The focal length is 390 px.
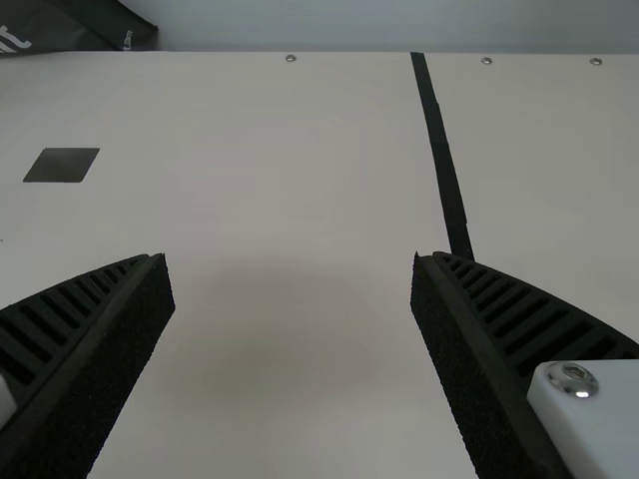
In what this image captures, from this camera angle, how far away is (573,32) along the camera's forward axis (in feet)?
1.77

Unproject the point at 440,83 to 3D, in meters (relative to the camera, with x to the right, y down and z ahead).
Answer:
(0.146, -0.189, 0.472)

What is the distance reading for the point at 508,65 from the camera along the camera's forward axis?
501mm

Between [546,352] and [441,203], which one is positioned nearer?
[546,352]

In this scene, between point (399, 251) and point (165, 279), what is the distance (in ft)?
0.75

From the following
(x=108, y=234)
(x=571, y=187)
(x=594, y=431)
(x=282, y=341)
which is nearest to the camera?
(x=594, y=431)

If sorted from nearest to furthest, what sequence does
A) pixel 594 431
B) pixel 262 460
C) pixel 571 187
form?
pixel 594 431 → pixel 262 460 → pixel 571 187

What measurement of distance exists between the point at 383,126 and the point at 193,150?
19.9 centimetres

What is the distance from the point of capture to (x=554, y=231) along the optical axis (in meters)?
0.34

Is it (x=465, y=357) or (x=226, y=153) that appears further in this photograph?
(x=226, y=153)

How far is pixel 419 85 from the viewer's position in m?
0.47

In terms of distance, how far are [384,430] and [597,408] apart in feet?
0.66

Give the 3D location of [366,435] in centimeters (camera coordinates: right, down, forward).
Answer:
(2.9, 12.3, 24.3)

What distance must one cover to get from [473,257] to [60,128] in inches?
16.70

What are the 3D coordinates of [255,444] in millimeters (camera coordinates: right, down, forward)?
(-40, 125, 236)

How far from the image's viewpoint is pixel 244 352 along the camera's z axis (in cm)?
26.9

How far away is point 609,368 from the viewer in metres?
0.08

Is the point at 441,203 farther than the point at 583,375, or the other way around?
the point at 441,203

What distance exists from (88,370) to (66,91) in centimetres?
47.2

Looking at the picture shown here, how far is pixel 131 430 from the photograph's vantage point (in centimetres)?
23.6

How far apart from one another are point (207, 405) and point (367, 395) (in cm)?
10.3

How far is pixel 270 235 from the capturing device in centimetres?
32.9

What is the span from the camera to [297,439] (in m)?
0.24
